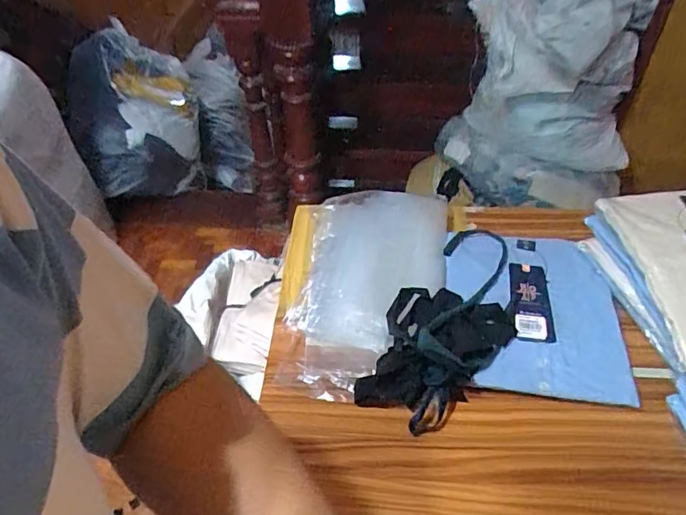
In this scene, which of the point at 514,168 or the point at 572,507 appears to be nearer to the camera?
the point at 572,507

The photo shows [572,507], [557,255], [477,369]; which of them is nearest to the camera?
[572,507]

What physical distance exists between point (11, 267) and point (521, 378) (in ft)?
1.727

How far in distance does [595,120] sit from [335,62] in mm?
1175

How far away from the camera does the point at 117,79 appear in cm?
181.8

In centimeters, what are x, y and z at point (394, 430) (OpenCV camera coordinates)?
(5.6, 18.8, 56.5)

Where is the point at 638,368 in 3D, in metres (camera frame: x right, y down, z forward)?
(0.347, 0.130, 0.610)

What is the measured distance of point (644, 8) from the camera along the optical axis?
1227 mm

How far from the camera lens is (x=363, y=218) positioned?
750 millimetres

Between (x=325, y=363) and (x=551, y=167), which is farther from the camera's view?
(x=551, y=167)

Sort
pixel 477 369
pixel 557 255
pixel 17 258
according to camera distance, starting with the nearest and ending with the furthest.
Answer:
pixel 17 258 < pixel 477 369 < pixel 557 255

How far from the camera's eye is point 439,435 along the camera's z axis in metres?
0.561

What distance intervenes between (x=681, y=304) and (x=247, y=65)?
4.394ft

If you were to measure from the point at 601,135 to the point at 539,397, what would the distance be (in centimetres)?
108.6

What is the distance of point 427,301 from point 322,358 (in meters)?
0.145

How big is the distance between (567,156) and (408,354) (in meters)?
1.130

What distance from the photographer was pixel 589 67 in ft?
4.144

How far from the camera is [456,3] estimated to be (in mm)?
1941

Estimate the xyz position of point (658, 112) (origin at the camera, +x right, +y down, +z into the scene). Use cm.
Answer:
(83.5, -38.5, 137.7)

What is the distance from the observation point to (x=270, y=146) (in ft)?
5.910

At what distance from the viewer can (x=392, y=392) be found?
1.912 ft

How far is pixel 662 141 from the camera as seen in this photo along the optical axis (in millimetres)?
1409

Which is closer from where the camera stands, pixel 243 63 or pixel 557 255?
pixel 557 255
